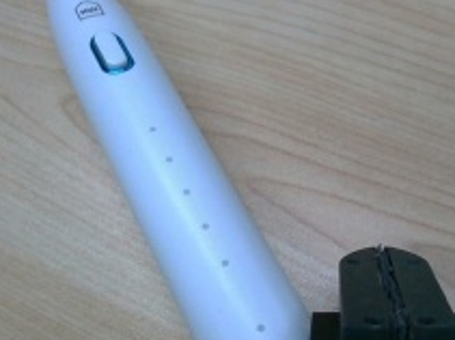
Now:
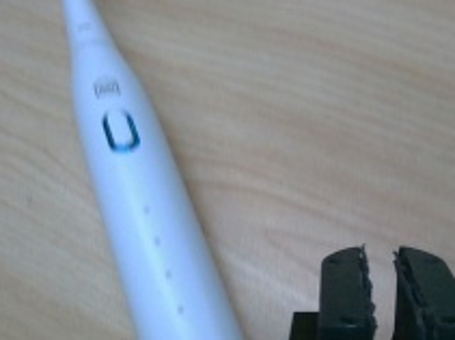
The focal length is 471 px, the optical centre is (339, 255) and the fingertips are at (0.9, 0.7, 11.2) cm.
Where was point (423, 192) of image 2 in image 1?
[417, 134]
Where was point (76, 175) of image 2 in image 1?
[40, 124]
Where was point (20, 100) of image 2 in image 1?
out of view
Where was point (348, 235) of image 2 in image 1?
[337, 181]
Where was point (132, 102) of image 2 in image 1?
[120, 26]
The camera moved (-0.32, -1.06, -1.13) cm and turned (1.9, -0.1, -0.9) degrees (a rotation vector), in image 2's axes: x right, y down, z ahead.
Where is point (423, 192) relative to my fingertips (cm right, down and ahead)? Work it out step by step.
Match in image 1: (417, 134)
Lens distortion: small
Without the rotation = (417, 134) rotated by (-1.9, 0.1, 0.9) degrees = (419, 152)
Parallax in y = 152 - 192 = -40 px
Pixels from centre = 152 - 255 = -103 px
Depth = (focal length * move down - pixels from centre * move ahead) / parallax = (471 * (-1.06) - (-103) * (-1.13)) / (-40) = (-499.26 - 116.39) / (-40) = -615.65 / (-40) = 15.4 cm
Right of the camera = (x - centre x) * depth / focal length = (423 - 339) * 15.4 / 471 = 2.7 cm
Down from the camera = (y - centre y) * depth / focal length = (192 - 255) * 15.4 / 471 = -2.1 cm
Offset = (right, down, depth) - fingertips = (2.7, -2.1, 15.4) - (0.9, 0.7, 11.2) = (1.8, -2.8, 4.2) cm
Is that point where the fingertips would close? no
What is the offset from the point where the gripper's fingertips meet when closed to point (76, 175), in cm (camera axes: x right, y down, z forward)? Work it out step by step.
Match in image 1: (40, 124)
Lens distortion: small
Without the rotation = (40, 124) rotated by (-1.9, 0.1, 0.9) degrees = (46, 136)
Parallax in y = 136 - 175 = -39 px
Pixels from centre = 136 - 255 = -119 px
Depth = (focal length * move down - pixels from centre * move ahead) / parallax = (471 * (-1.06) - (-119) * (-1.13)) / (-39) = (-499.26 - 134.47) / (-39) = -633.73 / (-39) = 16.2 cm
Right of the camera = (x - centre x) * depth / focal length = (76 - 339) * 16.2 / 471 = -9.0 cm
Down from the camera = (y - centre y) * depth / focal length = (175 - 255) * 16.2 / 471 = -2.8 cm
Offset = (right, down, depth) - fingertips = (-9.0, -2.8, 16.2) - (0.9, 0.7, 11.2) = (-9.9, -3.5, 5.0) cm
Is that point where the fingertips would close? no
